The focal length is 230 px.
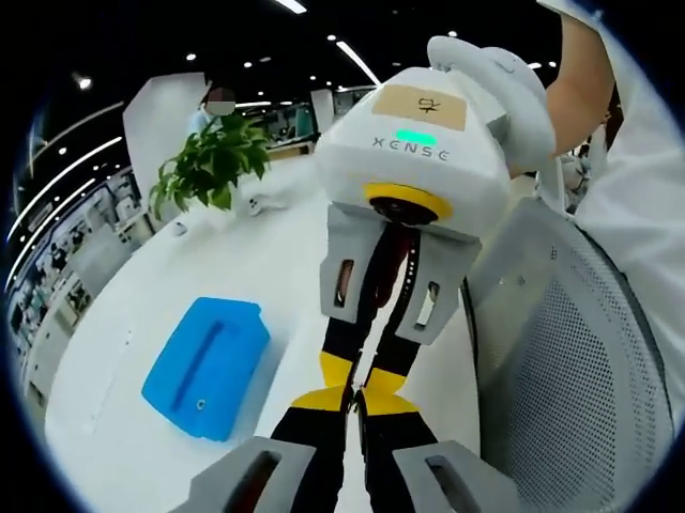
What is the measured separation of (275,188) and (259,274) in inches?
22.26

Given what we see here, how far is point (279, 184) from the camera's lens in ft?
2.772

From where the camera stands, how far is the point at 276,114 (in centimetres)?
398.7

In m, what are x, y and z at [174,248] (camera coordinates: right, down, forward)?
(-0.571, -0.090, 0.546)

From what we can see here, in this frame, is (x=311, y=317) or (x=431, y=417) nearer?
(x=431, y=417)

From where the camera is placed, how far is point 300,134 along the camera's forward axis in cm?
135.9

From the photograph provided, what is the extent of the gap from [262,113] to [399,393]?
579.3 centimetres

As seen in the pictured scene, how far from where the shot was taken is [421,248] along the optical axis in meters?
0.107

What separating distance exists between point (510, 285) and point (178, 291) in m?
0.584

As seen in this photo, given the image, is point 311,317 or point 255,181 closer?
point 311,317

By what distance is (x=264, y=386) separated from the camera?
217mm

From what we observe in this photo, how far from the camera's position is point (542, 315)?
0.537 ft

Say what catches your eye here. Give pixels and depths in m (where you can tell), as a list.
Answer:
- grey mesh chair (578, 362)
- container (209, 362): 0.239 m

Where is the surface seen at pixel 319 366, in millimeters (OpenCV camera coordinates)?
(-39, 99, 234)

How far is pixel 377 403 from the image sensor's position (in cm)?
8.6

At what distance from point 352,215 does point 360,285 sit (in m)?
0.037

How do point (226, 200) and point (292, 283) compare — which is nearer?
point (292, 283)

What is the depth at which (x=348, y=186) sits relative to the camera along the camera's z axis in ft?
0.212
